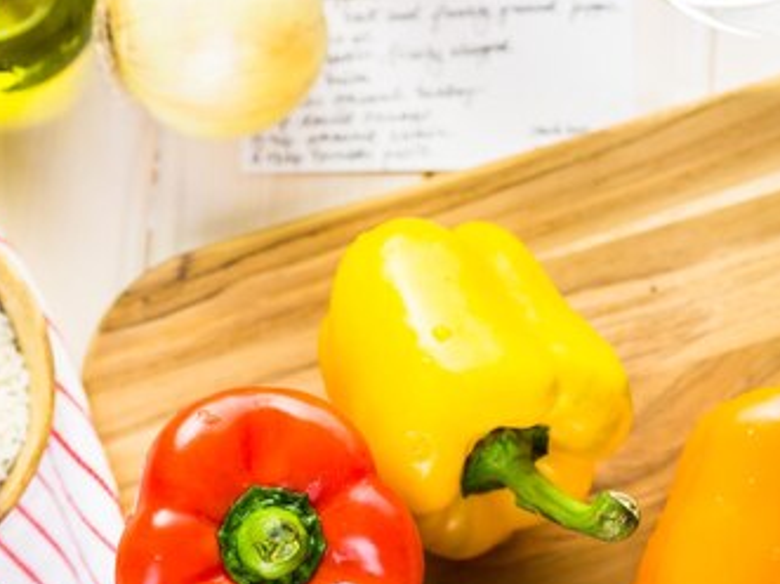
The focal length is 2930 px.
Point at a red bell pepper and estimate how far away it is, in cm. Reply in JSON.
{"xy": [267, 552], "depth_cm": 77.6}
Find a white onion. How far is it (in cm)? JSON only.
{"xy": [215, 10], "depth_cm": 84.7}
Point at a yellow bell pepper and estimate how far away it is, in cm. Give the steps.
Position in the image: (474, 385)
Edge pixels: (364, 234), (597, 538)
Span in the image = √((597 - 364)² + (538 - 234)²) = 383 px
Actual span ≈ 10.6 cm
Depth = focal length × actual span / span in the image = 2930 × 10.6 / 383 = 81.1 cm
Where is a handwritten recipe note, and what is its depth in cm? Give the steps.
Position in the image: (460, 55)
Edge pixels: (248, 144), (630, 3)
Span in the image = √((630 - 248)² + (144 - 3)²) = 407 px
Actual span ≈ 12.7 cm
Depth = focal length × actual span / span in the image = 2930 × 12.7 / 407 = 91.4 cm
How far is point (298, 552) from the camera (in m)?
0.777
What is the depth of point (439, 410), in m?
0.805
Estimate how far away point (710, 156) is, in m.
0.869
